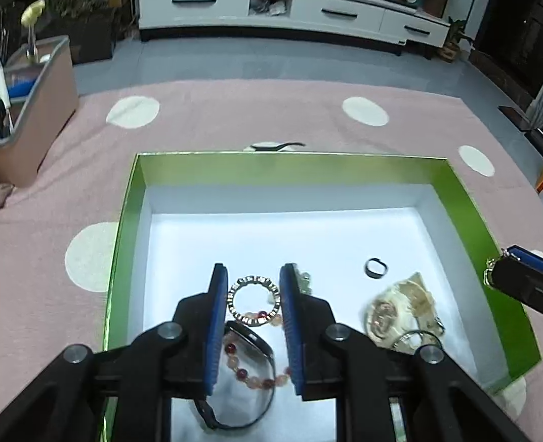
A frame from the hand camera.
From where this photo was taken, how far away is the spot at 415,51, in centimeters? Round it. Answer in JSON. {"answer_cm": 194}
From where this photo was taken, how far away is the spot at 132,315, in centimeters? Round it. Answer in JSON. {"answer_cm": 18}
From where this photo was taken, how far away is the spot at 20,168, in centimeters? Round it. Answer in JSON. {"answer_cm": 24}
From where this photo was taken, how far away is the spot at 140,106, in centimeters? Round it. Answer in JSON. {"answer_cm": 36}
